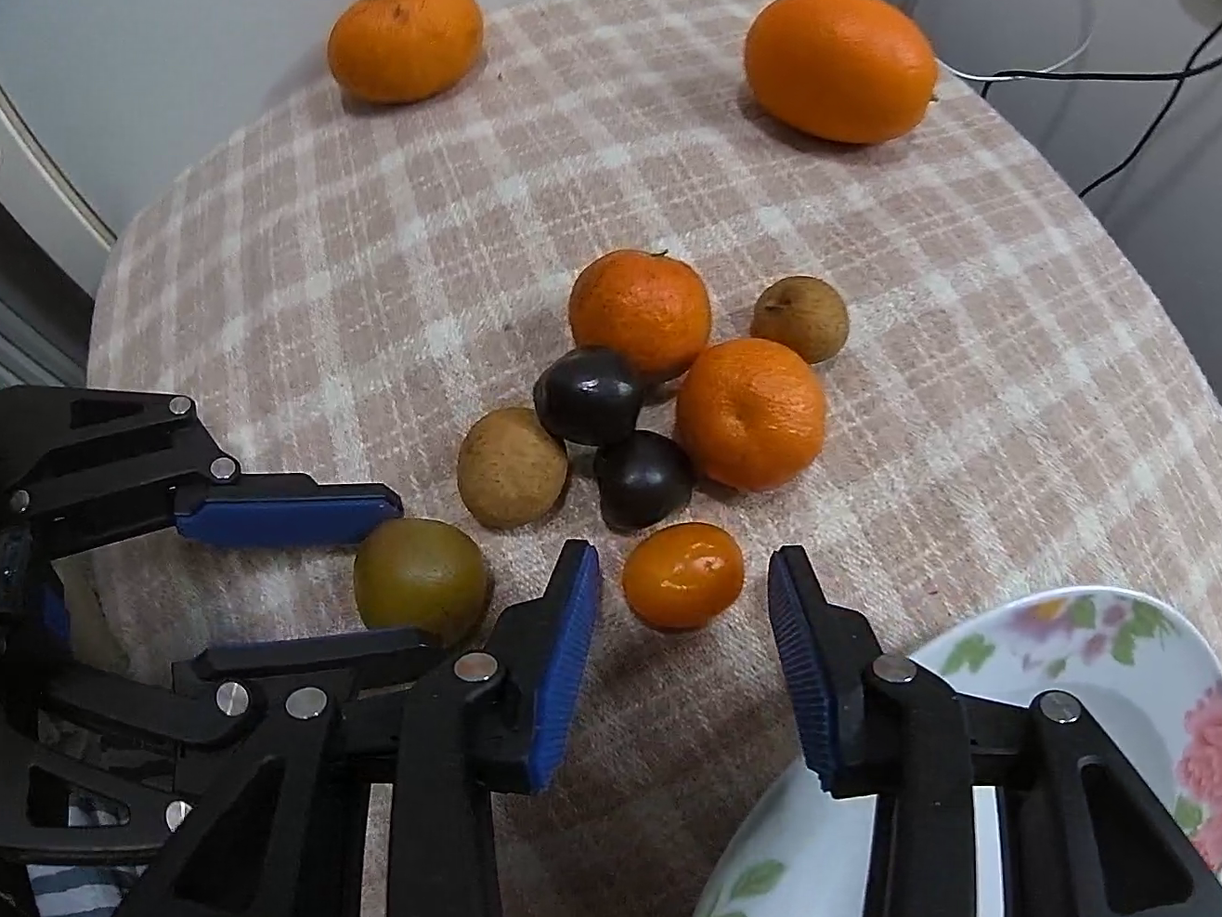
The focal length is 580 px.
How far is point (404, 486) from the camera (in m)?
0.15
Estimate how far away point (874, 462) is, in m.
0.16
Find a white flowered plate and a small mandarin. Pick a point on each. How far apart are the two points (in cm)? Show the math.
White flowered plate: at (1091, 617), depth ≈ 11.0 cm
Small mandarin: at (681, 574), depth ≈ 12.3 cm
Difference in the image plane ≈ 10.4 cm
Depth difference = 12.3 - 11.0 = 1.3 cm
Total distance = √(difference in the image plane² + depth difference²) = √(10.4² + 1.3²) = 10.5 cm
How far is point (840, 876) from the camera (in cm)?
10.3
